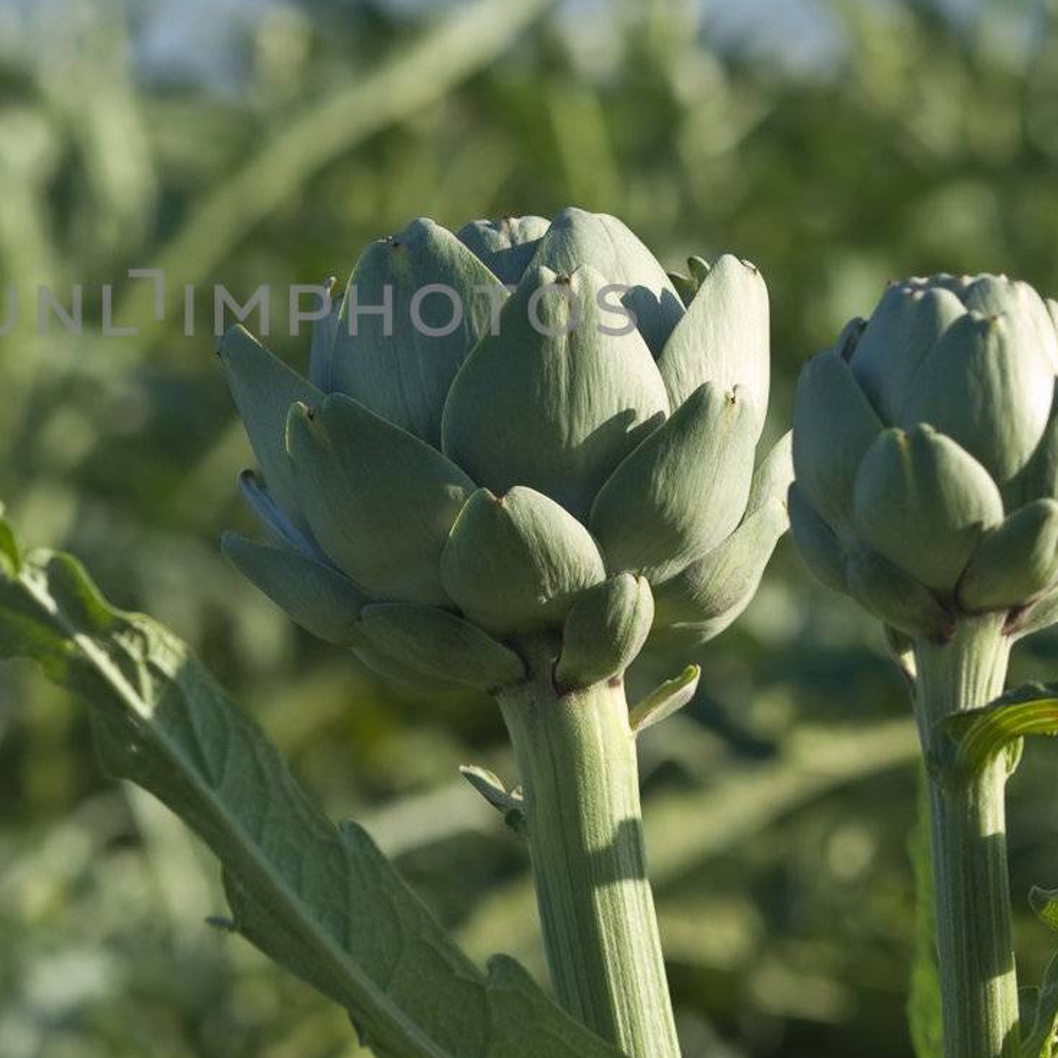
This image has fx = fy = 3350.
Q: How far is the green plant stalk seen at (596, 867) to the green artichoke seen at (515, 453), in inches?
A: Roughly 3.0 in
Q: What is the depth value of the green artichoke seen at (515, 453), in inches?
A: Roughly 23.1 in
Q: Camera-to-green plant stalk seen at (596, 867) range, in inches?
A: Roughly 23.5 in
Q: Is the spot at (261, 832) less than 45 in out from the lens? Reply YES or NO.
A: YES
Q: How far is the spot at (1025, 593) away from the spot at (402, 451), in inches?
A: Roughly 4.5 in
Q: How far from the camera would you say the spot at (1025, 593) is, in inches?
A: Roughly 23.2 in
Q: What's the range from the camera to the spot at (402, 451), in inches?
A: Roughly 22.9 in
